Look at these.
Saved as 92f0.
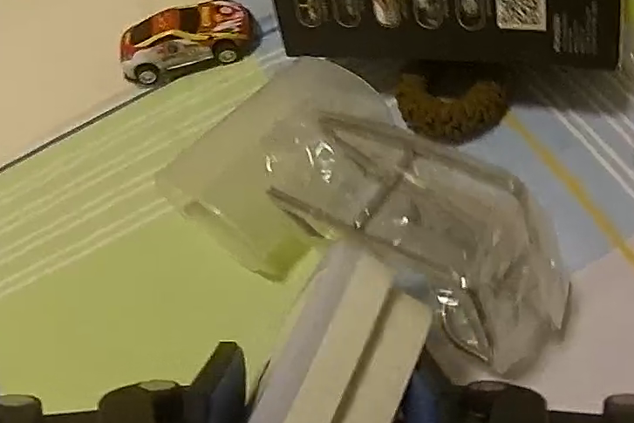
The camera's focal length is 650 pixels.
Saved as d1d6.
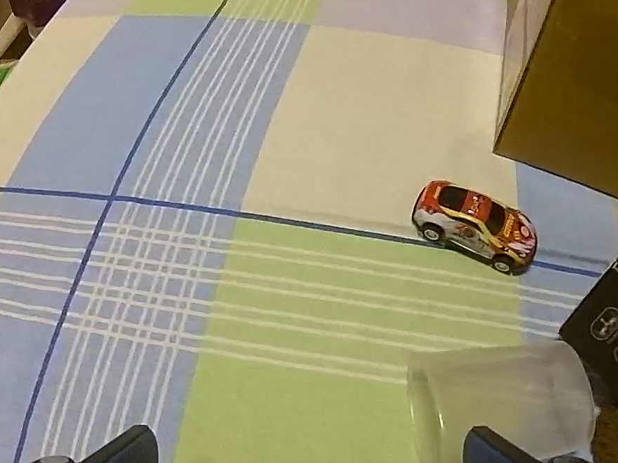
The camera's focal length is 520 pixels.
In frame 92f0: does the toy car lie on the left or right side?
Left
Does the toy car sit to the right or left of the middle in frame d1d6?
Right
